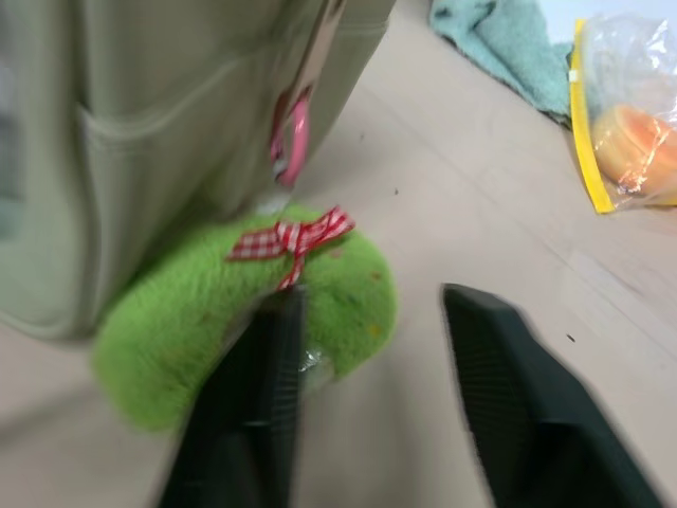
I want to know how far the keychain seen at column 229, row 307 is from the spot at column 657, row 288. approx. 0.278 m
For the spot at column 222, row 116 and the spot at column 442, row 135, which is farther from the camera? the spot at column 442, row 135
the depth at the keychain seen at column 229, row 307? approx. 0.098 m
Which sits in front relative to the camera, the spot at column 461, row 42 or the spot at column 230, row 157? the spot at column 230, row 157
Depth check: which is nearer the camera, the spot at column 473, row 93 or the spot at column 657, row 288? the spot at column 657, row 288
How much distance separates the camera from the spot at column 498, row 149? approx. 0.286 m
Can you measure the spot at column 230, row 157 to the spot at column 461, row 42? approx. 0.339 m
